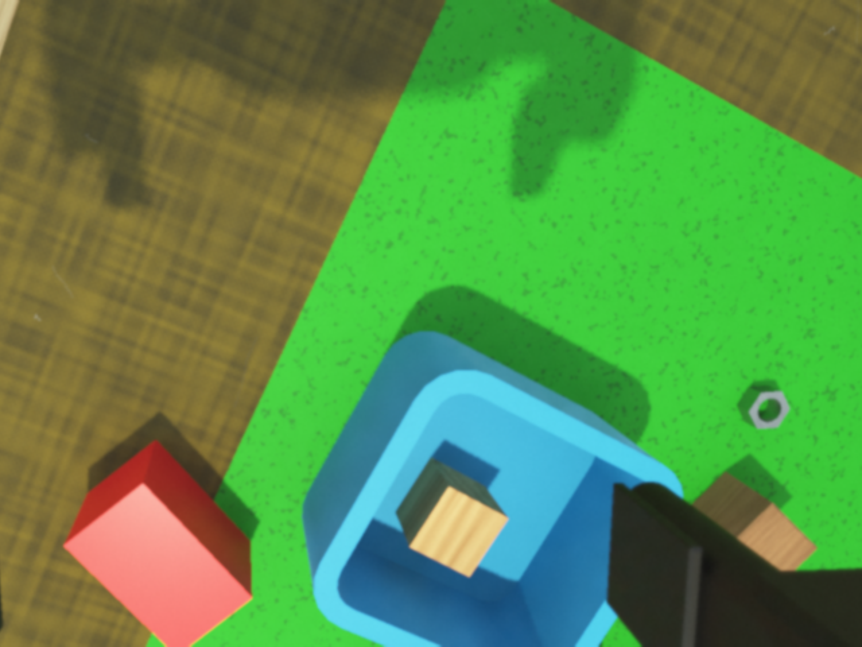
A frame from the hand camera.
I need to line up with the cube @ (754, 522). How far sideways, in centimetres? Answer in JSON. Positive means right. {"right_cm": 18.2}
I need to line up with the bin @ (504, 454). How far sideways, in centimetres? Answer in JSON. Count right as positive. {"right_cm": 8.6}
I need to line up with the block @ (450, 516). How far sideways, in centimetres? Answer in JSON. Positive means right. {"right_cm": 5.7}
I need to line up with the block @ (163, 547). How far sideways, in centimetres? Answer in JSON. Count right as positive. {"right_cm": -4.8}
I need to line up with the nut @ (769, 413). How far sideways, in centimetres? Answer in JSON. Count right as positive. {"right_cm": 20.2}
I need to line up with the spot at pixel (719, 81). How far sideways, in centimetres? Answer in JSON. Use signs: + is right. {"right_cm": 16.4}
